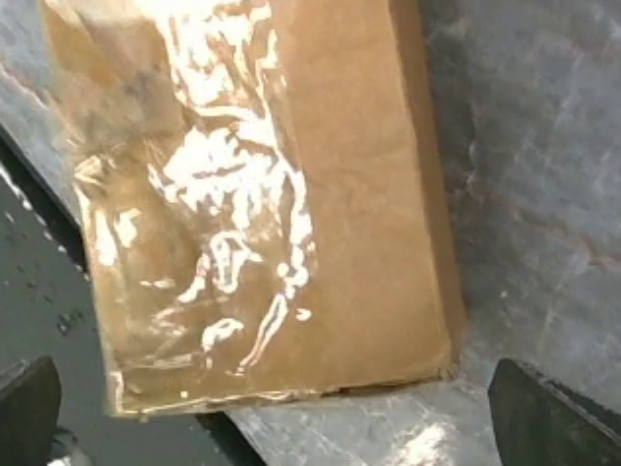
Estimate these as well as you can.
Q1. delta depth the spot at (545, 368) vs the spot at (358, 327), in centimetres? Round it. Just the number.
A1. 6

Q2. At what distance from the camera does the spot at (244, 77) appear, in centimetres? Round it. Just the number.
A2. 15

Q3. From the spot at (358, 327), how far is the spot at (244, 77), in centimetres? Round it. Just the number.
A3. 5

Q4. I'd like the distance from the camera to the spot at (232, 358). Report lengths in centimetres. Round it. Just the number.
A4. 16

